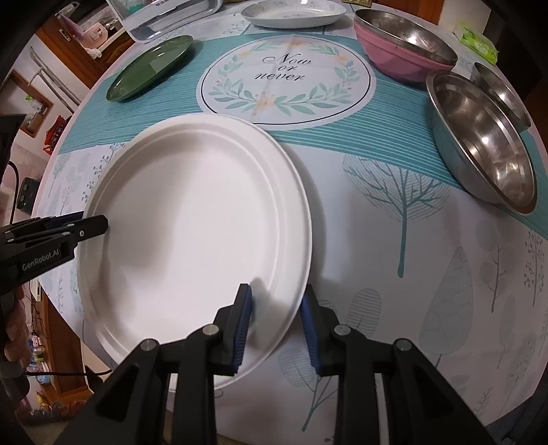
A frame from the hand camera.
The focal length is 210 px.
1. Quick sanity check: the spot at x=433, y=166 more than 6.7 centimetres out from the camera? Write 1 for yes and 0 for no.
1
2. Please tell me the depth of the spot at x=416, y=236 as seen from the camera. Answer in centimeters. Don't use digits.
thirteen centimetres
3. Which is nearer in depth, the spot at x=398, y=319 or the spot at x=184, y=276?
the spot at x=398, y=319
4. Need depth of the spot at x=292, y=119 from the camera. Answer in centimeters. Don't use digits.
sixteen centimetres
5. Find the distance between the spot at x=408, y=283 and the camera. Answer in centimeters. Don't use digits.
twelve centimetres
6. Tell me the distance between the camera and the spot at x=419, y=280. Answer in centimeters. Don't use digits.
twelve centimetres
